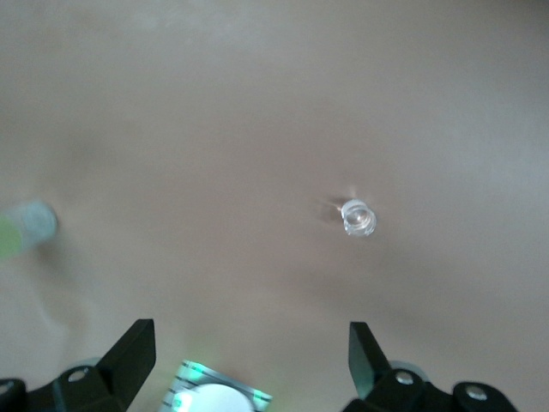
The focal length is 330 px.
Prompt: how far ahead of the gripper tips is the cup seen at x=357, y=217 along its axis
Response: around 0.365 m

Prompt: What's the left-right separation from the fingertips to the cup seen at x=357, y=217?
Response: right: 0.142 m

